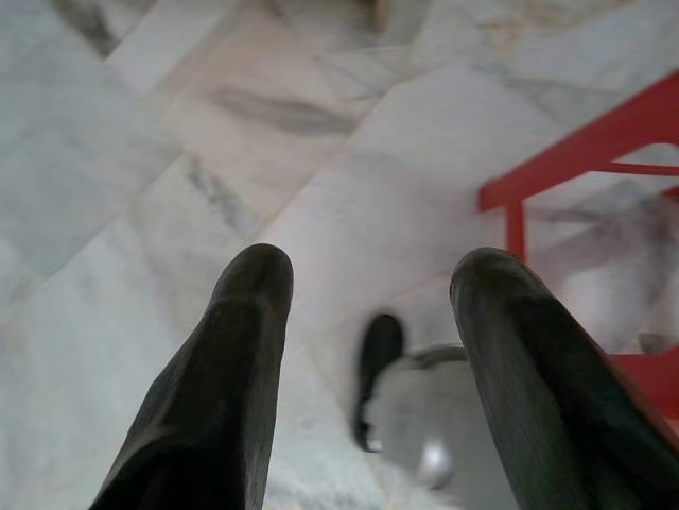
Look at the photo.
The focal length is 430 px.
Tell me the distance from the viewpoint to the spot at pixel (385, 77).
75.2 centimetres
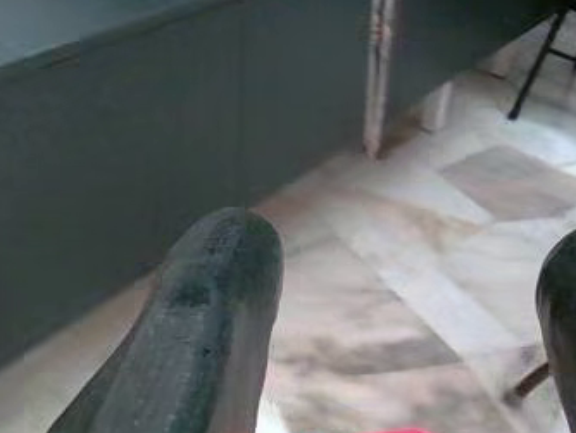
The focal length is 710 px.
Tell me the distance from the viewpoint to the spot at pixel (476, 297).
125.0 centimetres
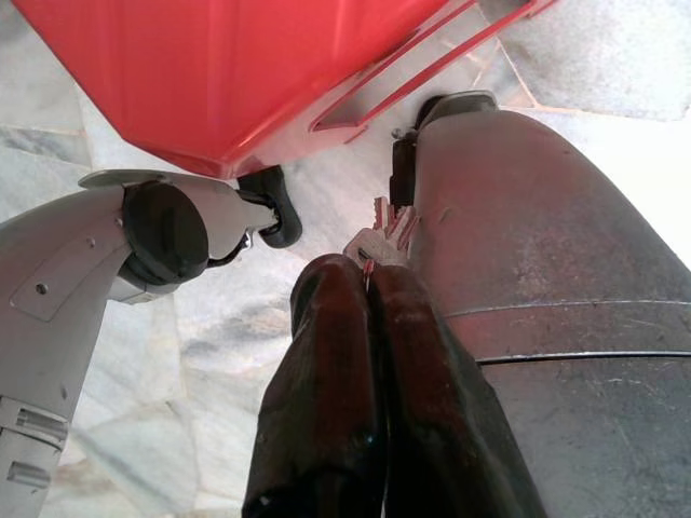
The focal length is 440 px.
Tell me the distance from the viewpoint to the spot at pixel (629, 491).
7.6 centimetres
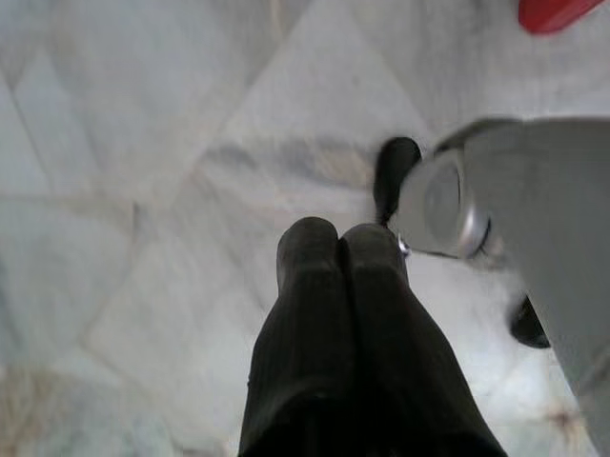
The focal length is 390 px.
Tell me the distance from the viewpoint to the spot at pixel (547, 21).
55.2 centimetres
